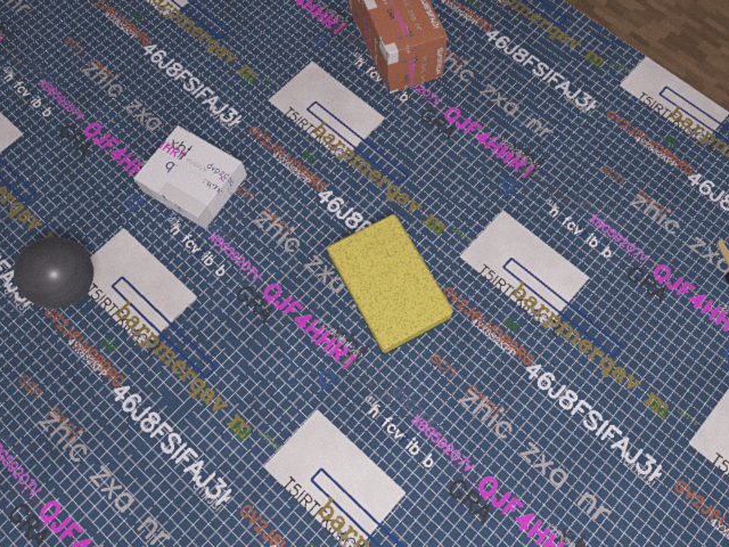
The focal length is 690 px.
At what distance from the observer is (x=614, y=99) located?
0.74 m

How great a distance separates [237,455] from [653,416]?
0.38 m

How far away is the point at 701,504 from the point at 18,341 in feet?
2.10

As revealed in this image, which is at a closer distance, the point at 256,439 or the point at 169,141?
the point at 256,439

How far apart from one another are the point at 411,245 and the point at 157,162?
26.5cm

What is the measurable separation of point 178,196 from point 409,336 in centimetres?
26.3

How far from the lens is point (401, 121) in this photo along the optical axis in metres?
0.74

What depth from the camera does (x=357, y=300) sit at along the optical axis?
25.35 inches

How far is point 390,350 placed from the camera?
0.64m

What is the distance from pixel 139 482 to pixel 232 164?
1.010 ft

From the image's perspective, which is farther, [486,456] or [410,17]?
[410,17]

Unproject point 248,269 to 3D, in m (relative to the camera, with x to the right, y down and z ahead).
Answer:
(-0.113, -0.004, 0.685)

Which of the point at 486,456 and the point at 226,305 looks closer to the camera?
the point at 486,456

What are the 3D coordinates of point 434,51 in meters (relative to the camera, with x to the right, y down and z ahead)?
(0.072, -0.227, 0.708)

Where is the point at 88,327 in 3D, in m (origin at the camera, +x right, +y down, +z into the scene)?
(-0.262, 0.051, 0.671)

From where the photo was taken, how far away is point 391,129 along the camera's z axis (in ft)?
2.41

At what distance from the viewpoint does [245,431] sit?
63.1 centimetres

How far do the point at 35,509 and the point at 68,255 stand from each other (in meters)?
0.22

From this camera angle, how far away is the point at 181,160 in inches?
27.39

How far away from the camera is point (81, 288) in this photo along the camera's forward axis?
64.6 cm

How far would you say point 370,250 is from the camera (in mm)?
660
